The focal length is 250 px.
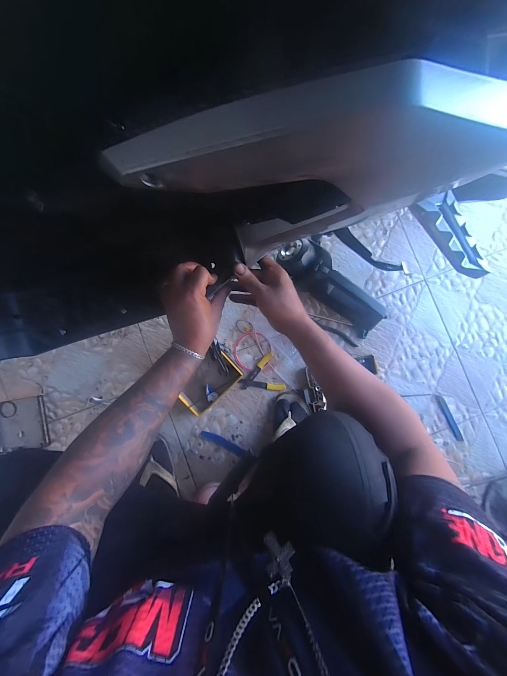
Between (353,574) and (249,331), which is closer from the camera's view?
(353,574)

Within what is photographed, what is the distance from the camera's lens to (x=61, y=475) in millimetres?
273

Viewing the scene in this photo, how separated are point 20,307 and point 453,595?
606 mm

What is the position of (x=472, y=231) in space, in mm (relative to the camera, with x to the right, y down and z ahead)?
(633, -308, 737)

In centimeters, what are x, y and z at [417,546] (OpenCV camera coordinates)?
(14.1, 18.0, 22.0)

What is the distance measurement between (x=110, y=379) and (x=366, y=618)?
27.98 inches

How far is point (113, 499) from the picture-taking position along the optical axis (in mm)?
298

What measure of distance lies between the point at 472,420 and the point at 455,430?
0.182 ft

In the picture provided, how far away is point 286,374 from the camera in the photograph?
2.300 feet

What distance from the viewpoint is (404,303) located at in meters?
0.71

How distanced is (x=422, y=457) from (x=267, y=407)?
434 millimetres

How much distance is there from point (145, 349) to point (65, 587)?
0.55 m

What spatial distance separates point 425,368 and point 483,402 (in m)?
0.18

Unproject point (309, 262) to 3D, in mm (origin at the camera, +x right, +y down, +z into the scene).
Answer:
(132, -179, 603)

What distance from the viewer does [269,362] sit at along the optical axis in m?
0.70

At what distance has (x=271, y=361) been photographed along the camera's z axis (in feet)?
2.29

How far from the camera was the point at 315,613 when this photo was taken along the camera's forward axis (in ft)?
0.65

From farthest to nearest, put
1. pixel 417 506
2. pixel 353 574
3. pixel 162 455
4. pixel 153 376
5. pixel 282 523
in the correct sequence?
1. pixel 162 455
2. pixel 153 376
3. pixel 282 523
4. pixel 417 506
5. pixel 353 574

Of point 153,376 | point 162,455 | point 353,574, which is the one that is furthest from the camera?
point 162,455

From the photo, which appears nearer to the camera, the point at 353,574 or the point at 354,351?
the point at 353,574

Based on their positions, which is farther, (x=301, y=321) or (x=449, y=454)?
(x=449, y=454)

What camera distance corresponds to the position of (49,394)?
687 millimetres

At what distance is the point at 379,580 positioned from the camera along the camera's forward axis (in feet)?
0.65
